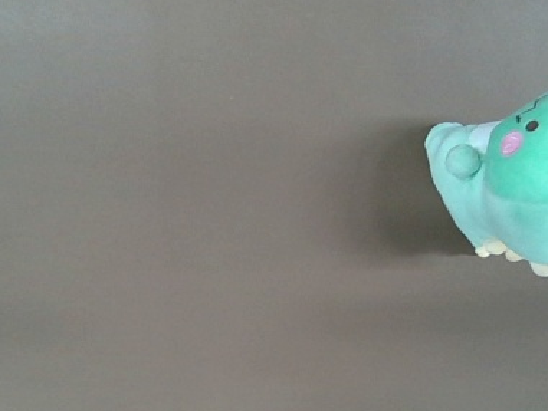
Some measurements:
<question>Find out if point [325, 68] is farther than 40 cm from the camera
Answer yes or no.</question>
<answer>yes</answer>
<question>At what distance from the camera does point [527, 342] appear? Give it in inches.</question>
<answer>23.2 in</answer>
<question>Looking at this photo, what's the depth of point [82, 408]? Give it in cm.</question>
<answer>58.7 cm</answer>
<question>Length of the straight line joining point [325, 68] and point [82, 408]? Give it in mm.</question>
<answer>438 mm</answer>
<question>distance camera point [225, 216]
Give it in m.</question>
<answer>0.549 m</answer>
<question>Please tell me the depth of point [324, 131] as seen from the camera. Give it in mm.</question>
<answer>535 mm</answer>
